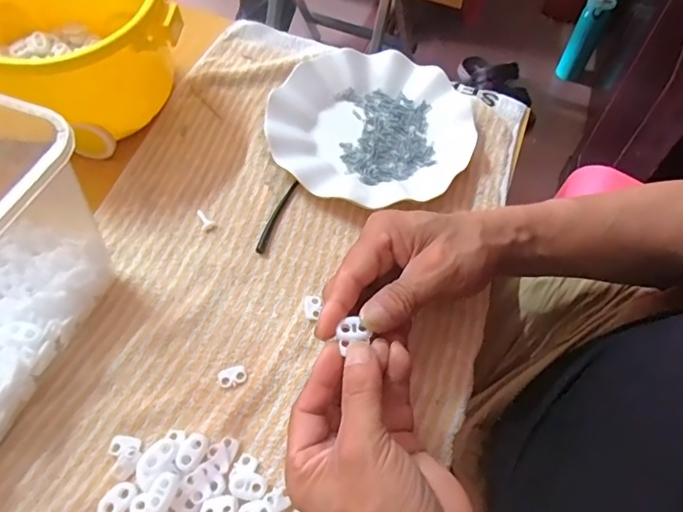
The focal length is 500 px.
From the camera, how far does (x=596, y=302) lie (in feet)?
1.379

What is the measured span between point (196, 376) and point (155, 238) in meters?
0.120

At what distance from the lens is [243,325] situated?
36.8 cm

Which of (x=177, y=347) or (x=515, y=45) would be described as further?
(x=515, y=45)

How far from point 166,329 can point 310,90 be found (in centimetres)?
25.5

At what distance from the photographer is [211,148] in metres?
0.455

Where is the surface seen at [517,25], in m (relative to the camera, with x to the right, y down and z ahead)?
(0.525, -0.688, 1.445)

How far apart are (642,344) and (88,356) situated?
1.289 feet

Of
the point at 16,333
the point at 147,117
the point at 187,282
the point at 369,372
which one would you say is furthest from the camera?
the point at 147,117

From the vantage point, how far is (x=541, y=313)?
43.7cm

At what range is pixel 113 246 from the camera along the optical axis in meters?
0.398

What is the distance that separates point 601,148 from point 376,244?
81.6cm

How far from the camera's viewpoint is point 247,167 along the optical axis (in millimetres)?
441

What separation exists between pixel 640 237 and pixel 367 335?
22.1 centimetres

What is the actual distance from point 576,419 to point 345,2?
1.302 meters

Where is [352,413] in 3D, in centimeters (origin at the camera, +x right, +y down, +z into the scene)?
(0.6, 8.2, 25.8)

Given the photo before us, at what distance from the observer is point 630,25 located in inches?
45.45

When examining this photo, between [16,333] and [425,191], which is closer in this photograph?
[16,333]

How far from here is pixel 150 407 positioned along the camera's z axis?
1.104ft

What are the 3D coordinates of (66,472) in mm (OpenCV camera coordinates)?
(-169, 134, 319)

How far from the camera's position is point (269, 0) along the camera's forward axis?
1.030 metres

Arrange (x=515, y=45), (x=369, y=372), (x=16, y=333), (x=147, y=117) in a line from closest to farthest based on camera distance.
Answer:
(x=369, y=372) < (x=16, y=333) < (x=147, y=117) < (x=515, y=45)

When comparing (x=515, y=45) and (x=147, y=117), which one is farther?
(x=515, y=45)
